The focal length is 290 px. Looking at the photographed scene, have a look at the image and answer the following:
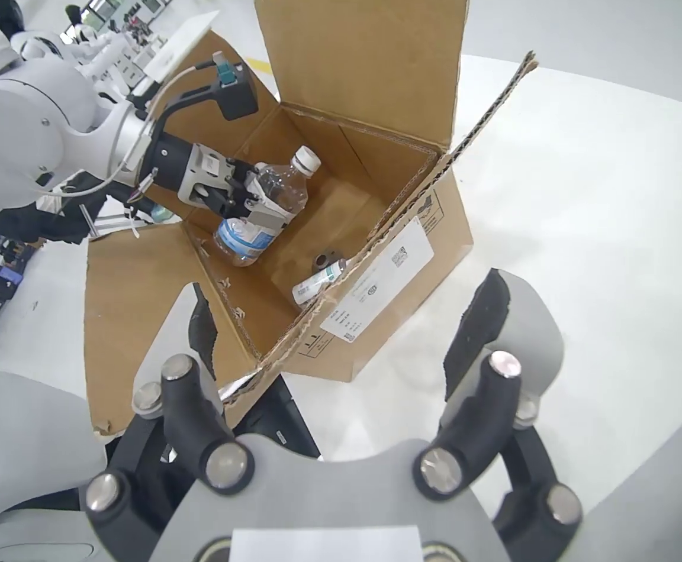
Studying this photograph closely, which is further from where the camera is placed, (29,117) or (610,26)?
(610,26)

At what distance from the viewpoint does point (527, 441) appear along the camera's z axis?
76 millimetres

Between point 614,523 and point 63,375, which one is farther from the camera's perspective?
point 63,375

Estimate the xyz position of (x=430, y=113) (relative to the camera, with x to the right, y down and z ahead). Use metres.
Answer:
(0.070, -0.135, 0.224)

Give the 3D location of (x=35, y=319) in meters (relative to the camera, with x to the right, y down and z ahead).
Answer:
(-3.195, 0.412, 2.765)

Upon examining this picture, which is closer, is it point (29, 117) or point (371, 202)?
point (29, 117)

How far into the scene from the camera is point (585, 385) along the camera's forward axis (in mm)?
247

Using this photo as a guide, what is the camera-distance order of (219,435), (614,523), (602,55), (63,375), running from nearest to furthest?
(219,435), (614,523), (602,55), (63,375)

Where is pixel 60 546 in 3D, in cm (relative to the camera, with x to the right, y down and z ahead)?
(-36.6, 34.8, 32.3)

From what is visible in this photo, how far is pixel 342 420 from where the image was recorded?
13.77 inches

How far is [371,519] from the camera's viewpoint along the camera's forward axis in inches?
2.07

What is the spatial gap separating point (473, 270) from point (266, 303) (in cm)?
25.5

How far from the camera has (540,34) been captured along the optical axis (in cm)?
121.9

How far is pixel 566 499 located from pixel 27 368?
12.906 feet

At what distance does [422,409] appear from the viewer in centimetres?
30.9

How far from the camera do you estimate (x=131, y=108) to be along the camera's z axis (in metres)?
0.256

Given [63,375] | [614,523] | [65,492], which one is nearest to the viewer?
[614,523]

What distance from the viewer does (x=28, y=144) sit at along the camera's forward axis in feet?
0.714

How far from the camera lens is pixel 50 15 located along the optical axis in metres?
3.334

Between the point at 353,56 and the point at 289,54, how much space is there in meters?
0.109

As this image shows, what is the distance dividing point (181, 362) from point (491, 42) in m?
1.920

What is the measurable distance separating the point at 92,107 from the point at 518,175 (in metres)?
0.467

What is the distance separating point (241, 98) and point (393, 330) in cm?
29.5
